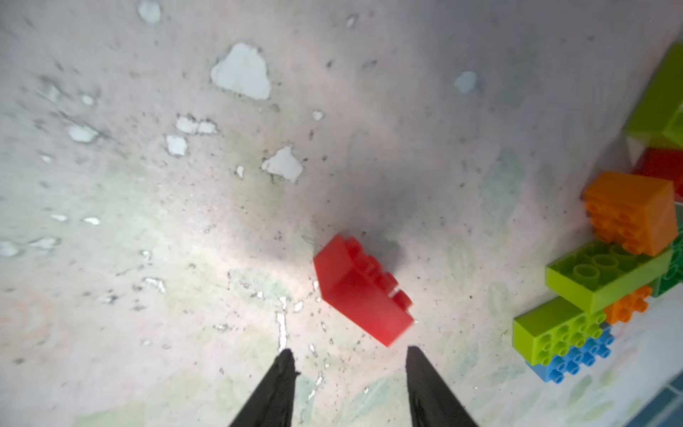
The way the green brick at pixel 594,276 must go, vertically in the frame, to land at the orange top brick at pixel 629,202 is up.
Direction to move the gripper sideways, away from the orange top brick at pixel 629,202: left.
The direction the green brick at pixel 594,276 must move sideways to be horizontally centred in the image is left.
